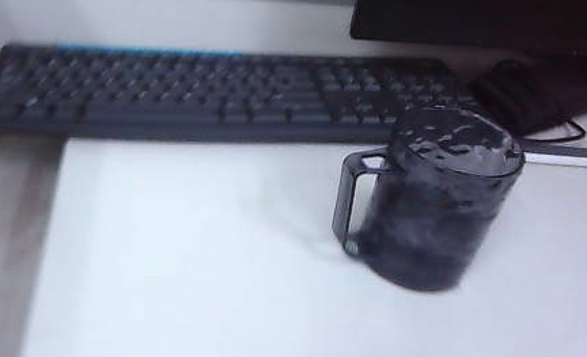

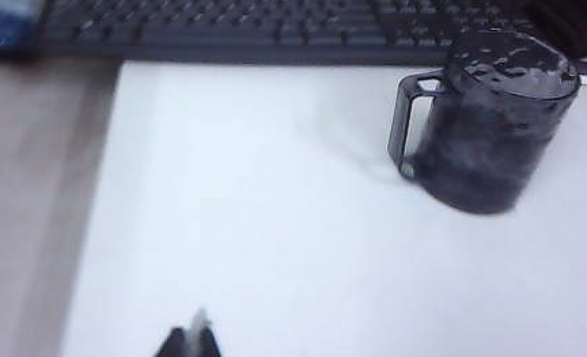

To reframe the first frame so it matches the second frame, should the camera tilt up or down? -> down
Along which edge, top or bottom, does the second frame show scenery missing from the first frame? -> bottom
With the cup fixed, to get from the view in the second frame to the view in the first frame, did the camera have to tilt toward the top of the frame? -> yes
